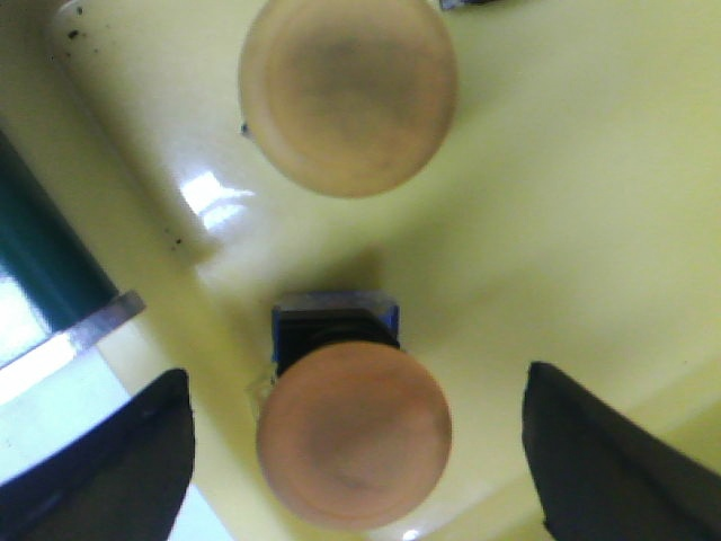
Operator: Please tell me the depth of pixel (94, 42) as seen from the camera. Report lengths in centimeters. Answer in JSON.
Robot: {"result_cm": 15.7}
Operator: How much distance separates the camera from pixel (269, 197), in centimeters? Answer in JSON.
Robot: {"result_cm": 17.0}
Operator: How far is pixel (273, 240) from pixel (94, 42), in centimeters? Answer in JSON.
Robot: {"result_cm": 7.4}
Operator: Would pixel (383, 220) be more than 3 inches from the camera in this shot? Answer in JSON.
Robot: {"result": true}
